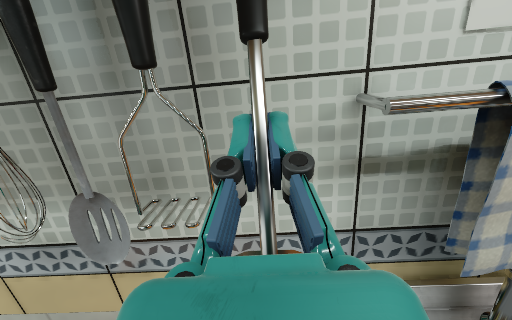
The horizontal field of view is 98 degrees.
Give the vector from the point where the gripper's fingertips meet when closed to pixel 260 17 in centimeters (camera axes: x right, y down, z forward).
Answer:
(-0.1, -7.3, -0.4)

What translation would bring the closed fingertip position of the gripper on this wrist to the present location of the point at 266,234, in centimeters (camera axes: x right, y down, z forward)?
(0.2, 5.1, -1.6)

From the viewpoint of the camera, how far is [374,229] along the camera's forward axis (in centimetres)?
33.0

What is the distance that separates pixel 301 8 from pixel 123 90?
223 mm

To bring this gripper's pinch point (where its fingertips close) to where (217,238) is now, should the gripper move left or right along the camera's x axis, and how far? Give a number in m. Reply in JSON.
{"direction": "left", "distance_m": 0.017}

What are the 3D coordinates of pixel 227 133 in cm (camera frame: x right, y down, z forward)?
(-3.6, -3.4, 28.3)

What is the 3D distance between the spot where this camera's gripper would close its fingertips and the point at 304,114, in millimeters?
153

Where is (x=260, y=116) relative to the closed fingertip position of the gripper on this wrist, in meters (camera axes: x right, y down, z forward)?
(-0.001, -0.014, -0.009)

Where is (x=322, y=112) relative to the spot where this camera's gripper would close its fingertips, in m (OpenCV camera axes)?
(0.077, -0.047, 0.134)

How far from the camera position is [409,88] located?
0.257 m

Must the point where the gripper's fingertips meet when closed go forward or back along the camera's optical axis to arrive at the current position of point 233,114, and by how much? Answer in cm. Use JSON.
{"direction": "forward", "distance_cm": 13.9}

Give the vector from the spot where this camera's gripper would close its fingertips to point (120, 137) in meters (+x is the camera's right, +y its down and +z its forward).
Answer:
(-0.134, -0.011, 0.079)

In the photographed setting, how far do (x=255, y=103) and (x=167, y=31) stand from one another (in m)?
0.185

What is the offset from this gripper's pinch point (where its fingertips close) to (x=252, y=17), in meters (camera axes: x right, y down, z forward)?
(-0.006, -0.073, -0.004)

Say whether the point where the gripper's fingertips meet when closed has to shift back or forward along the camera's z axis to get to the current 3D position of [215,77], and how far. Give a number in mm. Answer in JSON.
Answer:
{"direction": "forward", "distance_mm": 124}

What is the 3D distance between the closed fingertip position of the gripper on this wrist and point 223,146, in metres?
0.161

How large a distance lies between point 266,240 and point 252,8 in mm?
133

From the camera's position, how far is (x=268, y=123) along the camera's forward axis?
0.129 m

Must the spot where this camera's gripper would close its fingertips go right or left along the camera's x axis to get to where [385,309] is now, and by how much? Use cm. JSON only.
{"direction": "right", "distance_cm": 2.3}

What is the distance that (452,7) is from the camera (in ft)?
0.747
